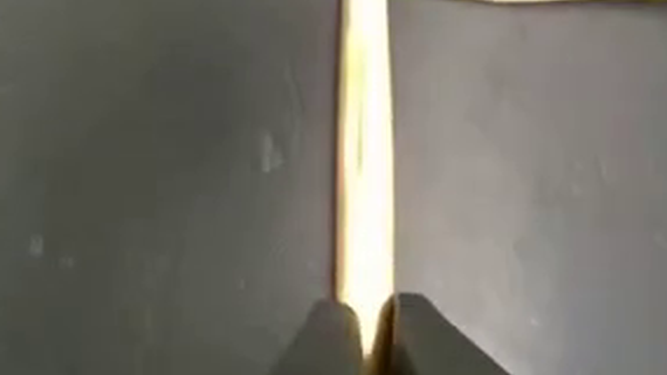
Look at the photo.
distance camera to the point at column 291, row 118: 11.1 centimeters.
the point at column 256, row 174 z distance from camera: 10.8 centimeters.
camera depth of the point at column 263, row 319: 10.3 centimeters.
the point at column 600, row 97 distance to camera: 11.7 centimeters.
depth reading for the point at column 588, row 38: 12.0 centimeters.
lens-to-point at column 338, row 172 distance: 11.0 centimeters.
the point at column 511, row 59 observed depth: 11.8 centimeters.
